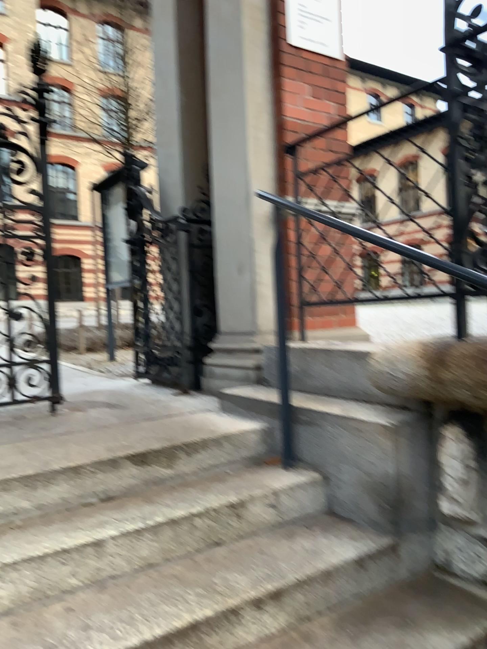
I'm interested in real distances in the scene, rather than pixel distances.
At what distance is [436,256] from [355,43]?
1837 mm

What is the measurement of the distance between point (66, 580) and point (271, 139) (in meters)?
2.39

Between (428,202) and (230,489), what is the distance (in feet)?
4.32

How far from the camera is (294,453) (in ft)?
7.24

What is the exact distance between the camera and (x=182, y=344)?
358 cm

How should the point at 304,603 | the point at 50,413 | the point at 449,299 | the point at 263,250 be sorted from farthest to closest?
1. the point at 263,250
2. the point at 50,413
3. the point at 449,299
4. the point at 304,603

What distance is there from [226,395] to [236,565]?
110 cm

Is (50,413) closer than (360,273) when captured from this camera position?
No

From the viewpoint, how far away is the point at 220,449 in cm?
222

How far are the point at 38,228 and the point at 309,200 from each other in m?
1.47

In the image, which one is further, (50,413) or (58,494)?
(50,413)

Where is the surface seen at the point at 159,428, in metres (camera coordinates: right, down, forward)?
(-0.35, 0.46, 2.26)

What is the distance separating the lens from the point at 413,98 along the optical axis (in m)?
2.17

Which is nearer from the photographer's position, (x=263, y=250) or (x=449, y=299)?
(x=449, y=299)

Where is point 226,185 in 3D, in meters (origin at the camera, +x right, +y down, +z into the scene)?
(-0.10, -0.76, 3.10)

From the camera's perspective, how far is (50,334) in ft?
9.47

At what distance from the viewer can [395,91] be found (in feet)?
7.41

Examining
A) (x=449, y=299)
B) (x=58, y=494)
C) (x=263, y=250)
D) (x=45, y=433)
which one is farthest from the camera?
(x=263, y=250)

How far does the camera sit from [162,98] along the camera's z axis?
371cm

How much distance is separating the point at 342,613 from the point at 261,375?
132 cm

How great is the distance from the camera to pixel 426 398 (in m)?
1.75

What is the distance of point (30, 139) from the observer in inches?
111

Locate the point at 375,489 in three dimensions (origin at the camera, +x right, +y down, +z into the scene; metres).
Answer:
(0.46, 0.59, 1.86)
